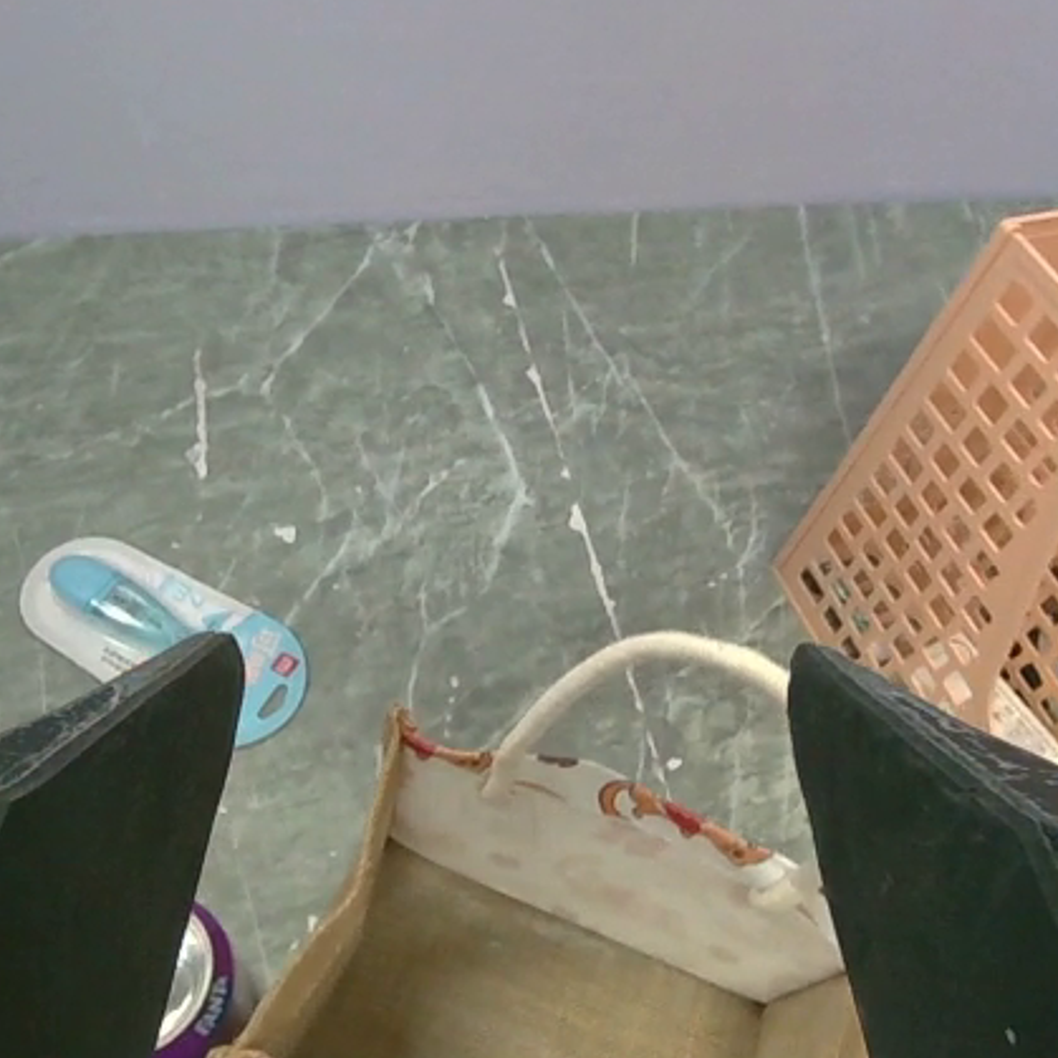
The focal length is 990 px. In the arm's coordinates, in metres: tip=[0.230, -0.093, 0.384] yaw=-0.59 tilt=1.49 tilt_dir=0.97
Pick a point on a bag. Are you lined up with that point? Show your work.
Bag: at (599, 958)
Going straight down, the gripper lands at: (406, 1035)
Gap right in the picture: about 0.090 m
Gap up in the picture: about 0.036 m
Picture right, in the arm's axes = (cos(yaw), sin(yaw)) = (cos(-0.59), sin(-0.59)) = (0.831, -0.556)
Picture up, in the arm's axes = (-sin(yaw), cos(yaw)) = (0.556, 0.831)
Move = gap right * picture right + gap up * picture up = 0.090 * (0.831, -0.556) + 0.036 * (0.556, 0.831) = (0.095, -0.020) m
New position = tip + move = (0.230, -0.093) + (0.095, -0.020) = (0.325, -0.113) m
Length of the move = sqrt(0.095^2 + (-0.020)^2) = 0.097 m
Lined up (within 0.02 m)? 0.097 >= 0.02, so no
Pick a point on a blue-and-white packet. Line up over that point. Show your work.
Blue-and-white packet: at (160, 624)
Going straight down, the gripper lands at: (406, 1035)
Gap right in the picture: about -0.150 m
Gap up in the picture: about 0.195 m
Picture right, in the arm's axes = (cos(yaw), sin(yaw)) = (cos(-0.59), sin(-0.59)) = (0.831, -0.556)
Picture up, in the arm's axes = (-sin(yaw), cos(yaw)) = (0.556, 0.831)
Move = gap right * picture right + gap up * picture up = -0.150 * (0.831, -0.556) + 0.195 * (0.556, 0.831) = (-0.016, 0.245) m
New position = tip + move = (0.230, -0.093) + (-0.016, 0.245) = (0.214, 0.152) m
Length of the move = sqrt((-0.016)^2 + 0.245^2) = 0.246 m
Lined up already (within 0.02 m)? 0.246 >= 0.02, so no
